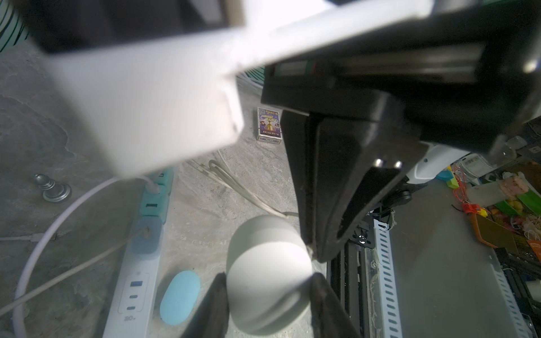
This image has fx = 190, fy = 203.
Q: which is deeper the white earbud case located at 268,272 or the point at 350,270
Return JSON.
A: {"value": "point at 350,270"}
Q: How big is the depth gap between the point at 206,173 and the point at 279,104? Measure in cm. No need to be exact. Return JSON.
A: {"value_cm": 28}
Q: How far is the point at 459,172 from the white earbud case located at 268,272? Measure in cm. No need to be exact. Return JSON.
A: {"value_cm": 87}
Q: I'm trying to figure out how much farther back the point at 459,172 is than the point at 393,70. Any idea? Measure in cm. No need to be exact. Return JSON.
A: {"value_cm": 59}
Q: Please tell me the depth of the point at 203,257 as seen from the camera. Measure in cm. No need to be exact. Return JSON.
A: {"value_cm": 30}
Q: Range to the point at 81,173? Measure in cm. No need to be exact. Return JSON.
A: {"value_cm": 30}
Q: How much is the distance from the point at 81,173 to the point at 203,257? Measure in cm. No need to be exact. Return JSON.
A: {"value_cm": 23}
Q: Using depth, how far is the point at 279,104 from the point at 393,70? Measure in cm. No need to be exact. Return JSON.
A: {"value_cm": 5}
